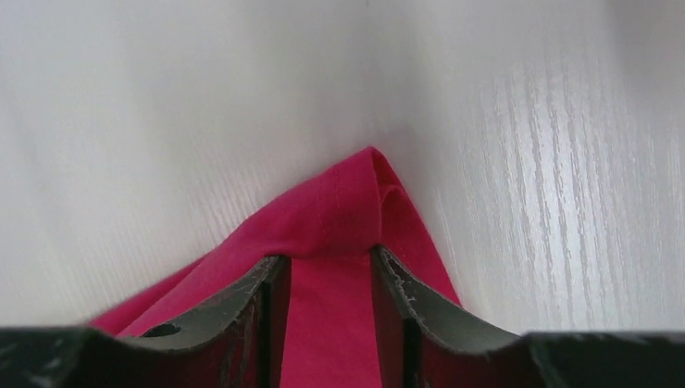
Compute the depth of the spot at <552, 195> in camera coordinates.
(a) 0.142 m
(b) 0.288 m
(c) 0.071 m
a
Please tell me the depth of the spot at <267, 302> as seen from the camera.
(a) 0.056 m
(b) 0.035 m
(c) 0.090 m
c
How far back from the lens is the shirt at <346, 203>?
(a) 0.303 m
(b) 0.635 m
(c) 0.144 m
c
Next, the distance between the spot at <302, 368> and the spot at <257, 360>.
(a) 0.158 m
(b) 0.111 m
b
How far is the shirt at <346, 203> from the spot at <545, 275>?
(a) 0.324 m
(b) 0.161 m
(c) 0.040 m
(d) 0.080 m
d
